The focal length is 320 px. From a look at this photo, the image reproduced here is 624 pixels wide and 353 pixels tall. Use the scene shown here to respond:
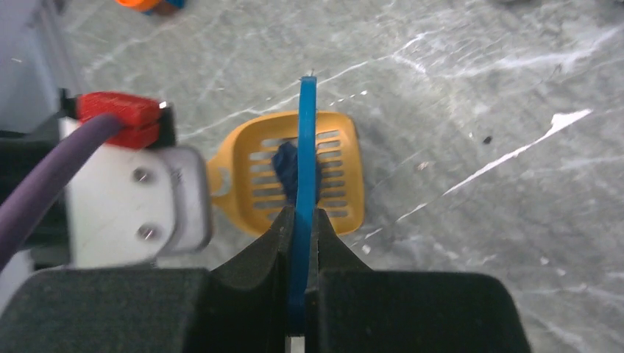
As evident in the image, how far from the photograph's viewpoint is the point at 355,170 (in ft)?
0.844

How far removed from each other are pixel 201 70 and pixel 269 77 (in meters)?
0.094

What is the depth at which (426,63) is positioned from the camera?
0.779 feet

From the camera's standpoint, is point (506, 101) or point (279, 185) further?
point (279, 185)

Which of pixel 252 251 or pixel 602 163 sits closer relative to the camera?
pixel 252 251

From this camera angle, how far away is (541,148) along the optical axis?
0.206 meters

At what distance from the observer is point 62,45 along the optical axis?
1.577ft

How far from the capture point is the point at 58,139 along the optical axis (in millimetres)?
150

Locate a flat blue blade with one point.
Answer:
(305, 132)

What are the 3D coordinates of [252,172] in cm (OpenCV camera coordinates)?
(-5.7, -0.2, 28.3)

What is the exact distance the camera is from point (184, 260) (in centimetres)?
36.6

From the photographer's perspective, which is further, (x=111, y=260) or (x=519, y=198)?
(x=519, y=198)

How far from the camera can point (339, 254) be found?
8.9 centimetres

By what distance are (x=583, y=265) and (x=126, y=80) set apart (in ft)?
1.634

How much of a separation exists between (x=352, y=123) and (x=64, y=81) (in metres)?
0.477

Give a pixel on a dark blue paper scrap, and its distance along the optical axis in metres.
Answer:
(285,166), 0.279 metres

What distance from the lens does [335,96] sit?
0.895 ft

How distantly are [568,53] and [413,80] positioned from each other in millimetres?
96

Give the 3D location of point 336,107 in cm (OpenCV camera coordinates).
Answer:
(1.6, -5.7, 27.2)
